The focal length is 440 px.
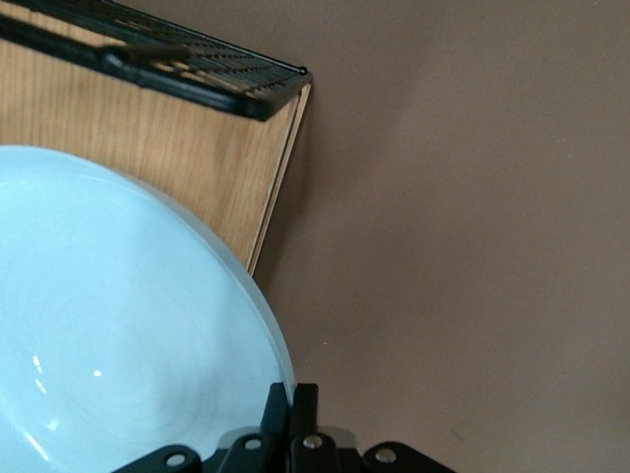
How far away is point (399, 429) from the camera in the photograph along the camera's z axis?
43.7cm

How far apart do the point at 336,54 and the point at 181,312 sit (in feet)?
0.713

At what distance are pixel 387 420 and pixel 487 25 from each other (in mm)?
355

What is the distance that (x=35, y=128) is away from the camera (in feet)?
0.614

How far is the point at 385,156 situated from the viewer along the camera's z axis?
33.2 centimetres

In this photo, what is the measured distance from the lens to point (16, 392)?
0.207m

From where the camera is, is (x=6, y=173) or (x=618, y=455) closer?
(x=6, y=173)

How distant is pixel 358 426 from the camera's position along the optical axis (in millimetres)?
438

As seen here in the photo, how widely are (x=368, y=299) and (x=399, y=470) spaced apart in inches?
11.01

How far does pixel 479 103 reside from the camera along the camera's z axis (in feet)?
1.035

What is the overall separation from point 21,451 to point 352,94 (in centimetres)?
28.4

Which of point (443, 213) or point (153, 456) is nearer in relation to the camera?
point (153, 456)

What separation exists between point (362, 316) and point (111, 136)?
263 mm

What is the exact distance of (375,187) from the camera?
0.342 metres

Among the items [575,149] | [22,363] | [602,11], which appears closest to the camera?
[22,363]

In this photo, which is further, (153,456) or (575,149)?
(575,149)

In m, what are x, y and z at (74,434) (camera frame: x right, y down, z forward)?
(-0.114, 0.094, 0.207)

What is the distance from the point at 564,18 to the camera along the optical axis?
29.3 cm

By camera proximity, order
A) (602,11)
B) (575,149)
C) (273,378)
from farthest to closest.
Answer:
(575,149) > (602,11) > (273,378)

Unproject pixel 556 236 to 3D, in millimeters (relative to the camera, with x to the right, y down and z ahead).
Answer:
(196, 0, 352)

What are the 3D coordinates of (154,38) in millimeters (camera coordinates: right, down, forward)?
(-60, -74, 166)

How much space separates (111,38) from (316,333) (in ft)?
0.957

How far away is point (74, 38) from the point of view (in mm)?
157
